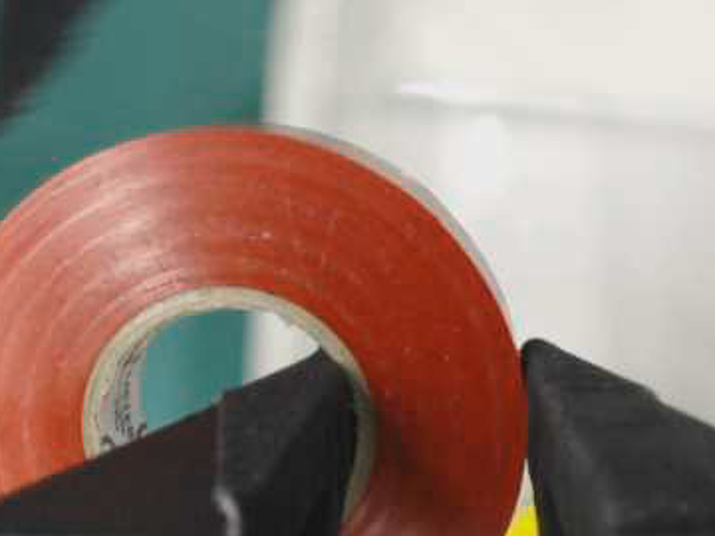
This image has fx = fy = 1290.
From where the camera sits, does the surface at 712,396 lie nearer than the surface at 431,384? No
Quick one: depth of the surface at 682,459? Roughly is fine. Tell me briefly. The distance between the lens and the surface at 682,459 is 0.10 metres.
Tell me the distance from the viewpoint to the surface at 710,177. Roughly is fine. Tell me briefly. The distance between the lens and the surface at 710,177 is 0.30 metres.
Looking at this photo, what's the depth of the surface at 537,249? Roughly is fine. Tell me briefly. From the lens, the surface at 537,249 is about 0.29 metres away.
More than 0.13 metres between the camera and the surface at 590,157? Yes
